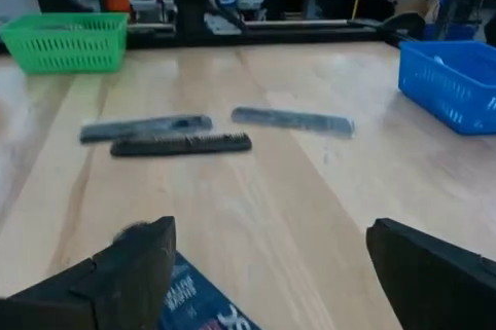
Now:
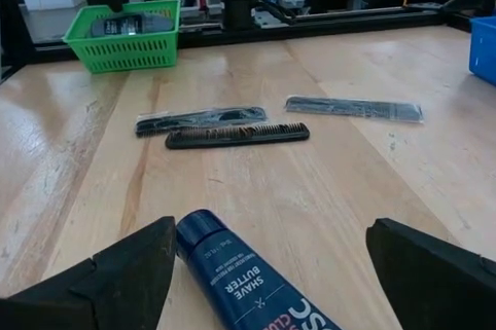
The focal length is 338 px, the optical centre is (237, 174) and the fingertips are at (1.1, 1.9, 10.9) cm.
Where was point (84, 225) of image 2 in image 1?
[21, 236]
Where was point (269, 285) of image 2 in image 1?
[200, 294]
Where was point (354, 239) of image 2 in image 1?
[285, 249]
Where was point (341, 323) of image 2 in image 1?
[264, 327]
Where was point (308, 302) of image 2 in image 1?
[235, 309]
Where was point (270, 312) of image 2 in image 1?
[200, 318]
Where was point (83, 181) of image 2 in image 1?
[23, 188]
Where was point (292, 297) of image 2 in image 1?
[222, 304]
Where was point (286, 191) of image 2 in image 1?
[226, 202]
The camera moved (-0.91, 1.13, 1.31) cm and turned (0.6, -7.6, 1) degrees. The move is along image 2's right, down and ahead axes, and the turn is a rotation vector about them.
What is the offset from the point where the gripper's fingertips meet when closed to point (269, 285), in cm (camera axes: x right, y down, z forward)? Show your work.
In image 1: (200, 294)
Lens distortion: small
Corrected for the turn = (200, 294) rotated by (-0.6, 7.6, -1) degrees = (247, 298)
Disparity in x = 247 − 269 = -22 px
Pixels from centre = 247 − 237 = 10 px
Depth = (focal length × move right − pixels from centre × move ahead) / disparity = (338 × (-0.91) − 10 × 1.31) / (-22) = (-307.58 − 13.1) / (-22) = -320.68 / (-22) = 14.6 cm
Right of the camera = (x − centre x) × depth / focal length = (269 − 237) × 14.6 / 338 = 1.4 cm
Down from the camera = (y − centre y) × depth / focal length = (285 − 174) × 14.6 / 338 = 4.8 cm
From the fingertips = (right, down, depth) − fingertips = (1.4, 4.8, 14.6) − (1.1, 1.9, 10.9) = (0.3, 2.9, 3.7) cm
Between the fingers? no
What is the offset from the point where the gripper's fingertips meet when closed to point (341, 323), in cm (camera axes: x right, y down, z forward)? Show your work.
In image 1: (264, 327)
Lens distortion: small
Corrected for the turn = (264, 327) rotated by (-0.6, 7.6, -1) degrees = (313, 334)
Disparity in x = 313 − 341 = -28 px
Pixels from centre = 313 − 237 = 76 px
Depth = (focal length × move right − pixels from centre × move ahead) / disparity = (338 × (-0.91) − 76 × 1.31) / (-28) = (-307.58 − 99.56) / (-28) = -407.14 / (-28) = 14.5 cm
Right of the camera = (x − centre x) × depth / focal length = (341 − 237) × 14.5 / 338 = 4.5 cm
Down from the camera = (y − centre y) × depth / focal length = (323 − 174) × 14.5 / 338 = 6.4 cm
From the fingertips = (right, down, depth) − fingertips = (4.5, 6.4, 14.5) − (1.1, 1.9, 10.9) = (3.4, 4.5, 3.6) cm
Between the fingers? no
